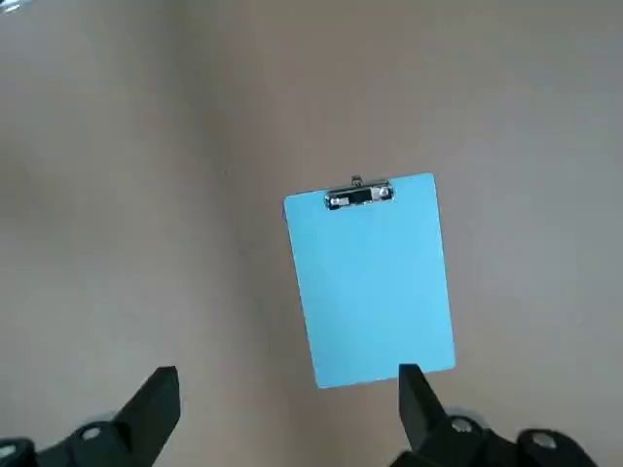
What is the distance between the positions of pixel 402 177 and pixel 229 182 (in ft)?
0.821

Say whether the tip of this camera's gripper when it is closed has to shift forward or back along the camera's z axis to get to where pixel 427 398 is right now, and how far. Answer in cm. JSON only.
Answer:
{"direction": "back", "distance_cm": 4.4}

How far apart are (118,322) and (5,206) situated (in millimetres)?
235

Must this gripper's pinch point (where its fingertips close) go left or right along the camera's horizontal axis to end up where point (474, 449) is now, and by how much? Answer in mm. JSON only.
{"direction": "right", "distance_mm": 46}

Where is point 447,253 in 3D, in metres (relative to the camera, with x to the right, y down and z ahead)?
(0.200, 0.027, 0.560)

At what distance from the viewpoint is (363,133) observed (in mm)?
534

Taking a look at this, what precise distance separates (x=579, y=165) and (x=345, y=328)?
1.364 feet

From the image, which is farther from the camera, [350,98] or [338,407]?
[338,407]

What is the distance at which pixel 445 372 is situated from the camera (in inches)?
23.19

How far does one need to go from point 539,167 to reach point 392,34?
0.282 m

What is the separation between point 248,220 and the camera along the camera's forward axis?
554 millimetres

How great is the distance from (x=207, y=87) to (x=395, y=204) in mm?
314

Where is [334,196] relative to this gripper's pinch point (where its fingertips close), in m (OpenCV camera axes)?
(0.040, -0.111, 0.392)

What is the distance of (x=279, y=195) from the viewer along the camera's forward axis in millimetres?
548

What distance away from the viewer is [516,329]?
1.892ft

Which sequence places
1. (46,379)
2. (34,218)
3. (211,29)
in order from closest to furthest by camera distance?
(211,29), (34,218), (46,379)

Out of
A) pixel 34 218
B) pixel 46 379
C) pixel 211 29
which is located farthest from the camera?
pixel 46 379

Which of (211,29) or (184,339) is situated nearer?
(211,29)

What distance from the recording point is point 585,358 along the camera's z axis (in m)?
0.584

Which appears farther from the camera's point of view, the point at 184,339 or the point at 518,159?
the point at 184,339

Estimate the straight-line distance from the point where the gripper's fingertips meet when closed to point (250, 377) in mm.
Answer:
476

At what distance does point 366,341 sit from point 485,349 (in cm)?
18.5

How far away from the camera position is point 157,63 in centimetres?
52.0

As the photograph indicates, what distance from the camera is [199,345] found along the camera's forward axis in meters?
0.583

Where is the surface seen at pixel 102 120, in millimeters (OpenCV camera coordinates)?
(-299, -164, 532)

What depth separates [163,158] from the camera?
1.771 ft

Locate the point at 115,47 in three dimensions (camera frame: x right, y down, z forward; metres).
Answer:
(-0.273, -0.260, 0.517)
